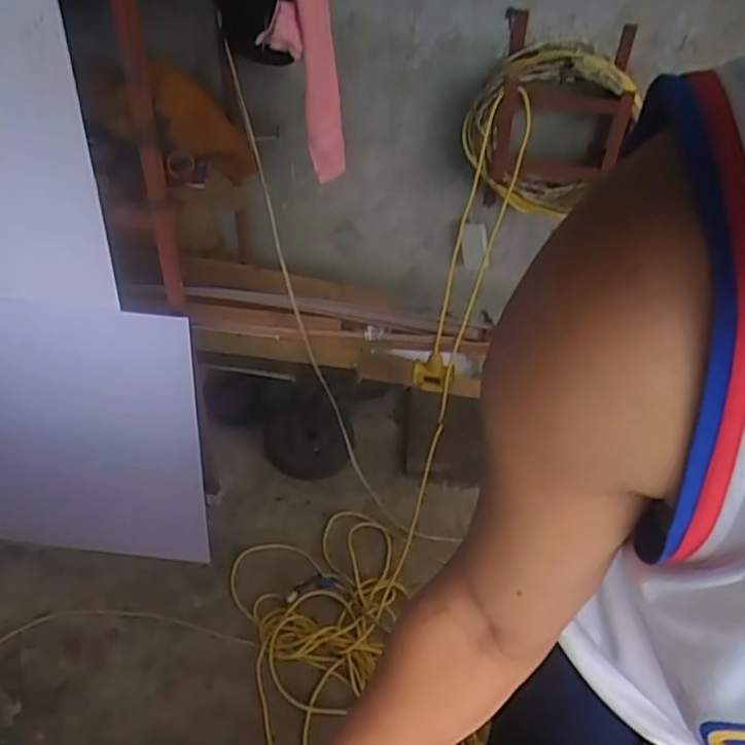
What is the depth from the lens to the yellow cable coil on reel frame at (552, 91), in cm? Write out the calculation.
Opposite edges: (524, 9), (524, 212)
Real size across the view: about 40.8 cm
Apparent size = 212 - 9 = 203 px
Focal length: about 670 px
Distance = focal length * real size / apparent size = 670 * 40.8 / 203 = 134.7 cm
